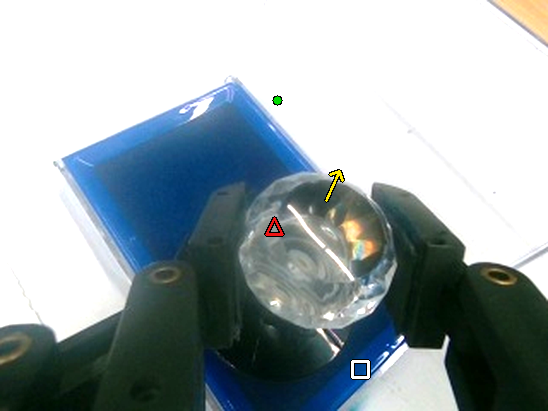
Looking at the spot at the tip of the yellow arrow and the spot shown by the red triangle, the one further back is the spot at the tip of the yellow arrow.
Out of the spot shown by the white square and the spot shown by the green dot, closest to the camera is the spot shown by the white square.
